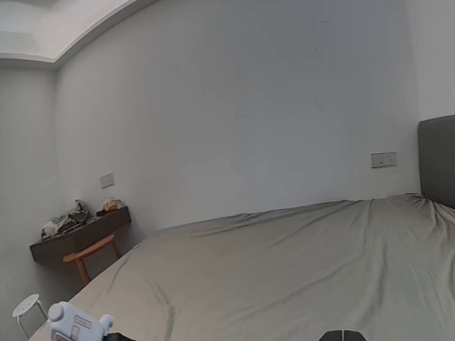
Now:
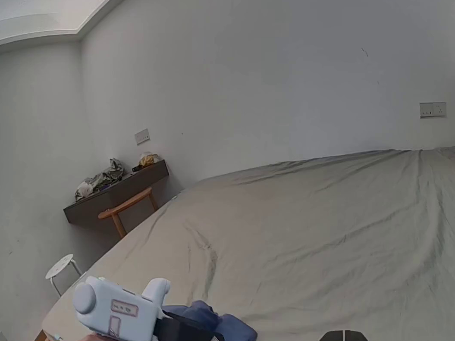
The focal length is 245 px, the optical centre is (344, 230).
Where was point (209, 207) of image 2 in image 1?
[168, 259]
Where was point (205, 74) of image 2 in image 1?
[168, 123]
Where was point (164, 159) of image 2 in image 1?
[127, 205]
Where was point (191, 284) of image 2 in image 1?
[152, 338]
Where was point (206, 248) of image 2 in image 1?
[165, 303]
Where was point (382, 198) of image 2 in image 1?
[329, 253]
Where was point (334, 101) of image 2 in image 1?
[289, 155]
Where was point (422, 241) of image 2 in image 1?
[362, 295]
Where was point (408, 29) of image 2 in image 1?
[360, 82]
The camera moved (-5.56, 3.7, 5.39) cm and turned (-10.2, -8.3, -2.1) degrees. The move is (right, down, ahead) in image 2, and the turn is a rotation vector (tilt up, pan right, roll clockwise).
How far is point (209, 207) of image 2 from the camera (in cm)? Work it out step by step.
In image 1: (168, 259)
Lens distortion: too large to triangulate
Depth by eye ≈ 105.0 cm
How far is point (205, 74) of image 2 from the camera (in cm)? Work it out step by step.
In image 1: (168, 123)
Lens distortion: too large to triangulate
Depth by eye ≈ 126.6 cm
